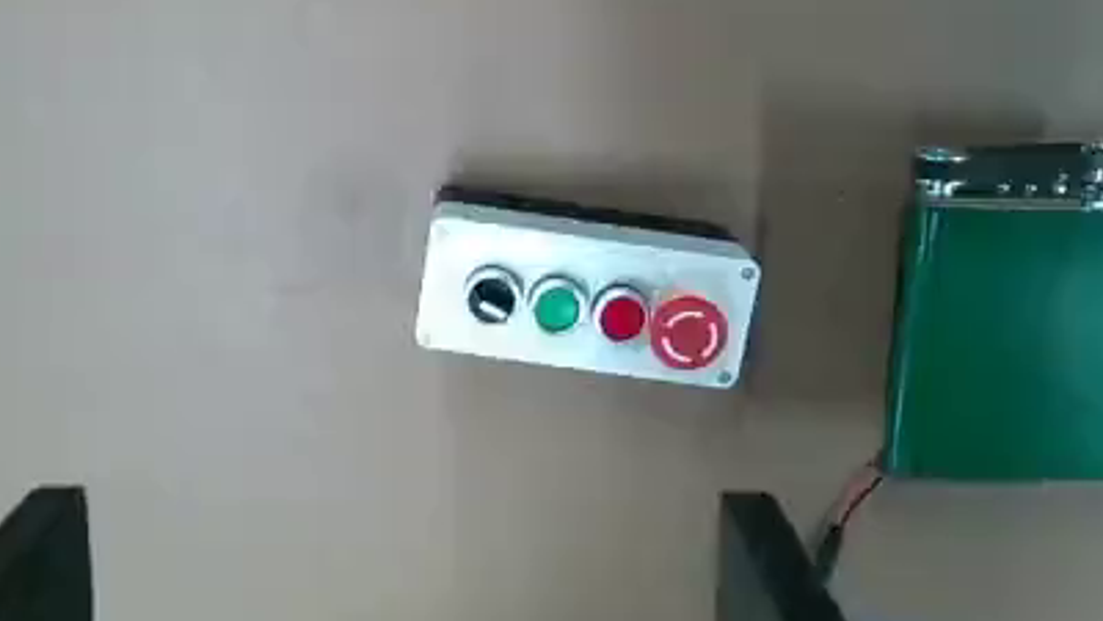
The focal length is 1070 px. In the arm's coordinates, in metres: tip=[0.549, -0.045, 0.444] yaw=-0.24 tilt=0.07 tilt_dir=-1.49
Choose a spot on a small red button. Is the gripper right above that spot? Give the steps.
Small red button: pixel (687, 324)
Going straight down, the gripper lands at: (449, 98)
Error right in the picture ≈ 0.120 m
Error up in the picture ≈ -0.104 m
Picture right, in the arm's axes = (cos(yaw), sin(yaw)) = (cos(-0.24), sin(-0.24)) = (0.971, -0.238)
Picture up, in the arm's axes = (-sin(yaw), cos(yaw)) = (0.238, 0.971)
Move = error right * picture right + error up * picture up = 0.120 * (0.971, -0.238) + (-0.104) * (0.238, 0.971) = (0.092, -0.130) m
New position = tip + move = (0.549, -0.045) + (0.092, -0.130) = (0.641, -0.175) m
Distance to move = sqrt(0.092^2 + (-0.130)^2) = 0.159 m
Lined up (within 0.02 m)? 0.159 >= 0.02, so no
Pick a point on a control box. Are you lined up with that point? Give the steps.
Control box: pixel (533, 282)
Going straight down, the gripper lands at: (449, 98)
Error right in the picture ≈ 0.044 m
Error up in the picture ≈ -0.087 m
Picture right, in the arm's axes = (cos(yaw), sin(yaw)) = (cos(-0.24), sin(-0.24)) = (0.971, -0.238)
Picture up, in the arm's axes = (-sin(yaw), cos(yaw)) = (0.238, 0.971)
Move = error right * picture right + error up * picture up = 0.044 * (0.971, -0.238) + (-0.087) * (0.238, 0.971) = (0.022, -0.095) m
New position = tip + move = (0.549, -0.045) + (0.022, -0.095) = (0.571, -0.140) m
Distance to move = sqrt(0.022^2 + (-0.095)^2) = 0.098 m
Lined up (within 0.02 m)? 0.098 >= 0.02, so no
